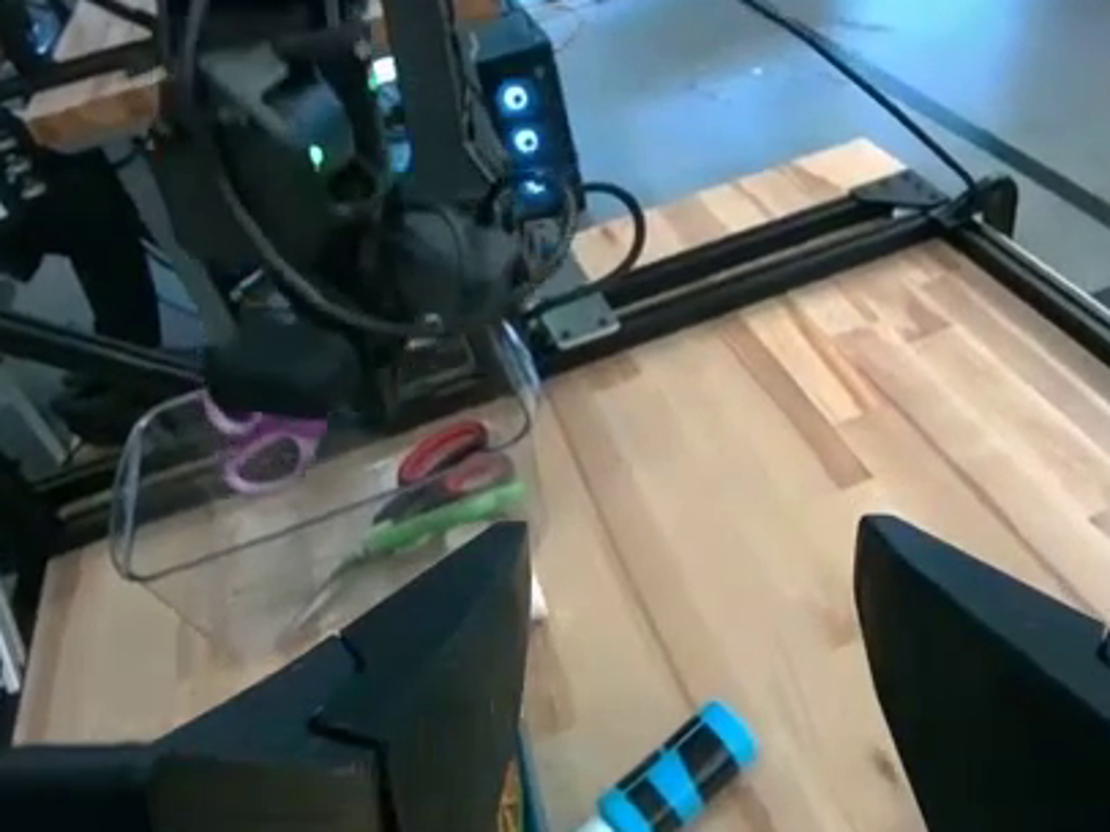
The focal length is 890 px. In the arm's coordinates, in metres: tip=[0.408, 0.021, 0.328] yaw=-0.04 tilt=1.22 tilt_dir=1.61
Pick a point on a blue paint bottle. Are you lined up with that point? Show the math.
Blue paint bottle: at (666, 784)
Spot straight below the gripper: below the image
Gap right in the image ≈ -0.062 m
Gap up in the image ≈ 0.126 m
Image right, in the arm's axes = (cos(yaw), sin(yaw)) = (cos(-0.04), sin(-0.04)) = (0.999, -0.040)
Image up, in the arm's axes = (-sin(yaw), cos(yaw)) = (0.040, 0.999)
Move = gap right × image right + gap up × image up = -0.062 × (0.999, -0.040) + 0.126 × (0.040, 0.999) = (-0.057, 0.128) m
New position = tip + move = (0.408, 0.021) + (-0.057, 0.128) = (0.351, 0.149) m
Distance to move = √((-0.057)² + 0.128²) = 0.140 m
Lined up (within 0.02 m)? 0.140 ≥ 0.02, so no
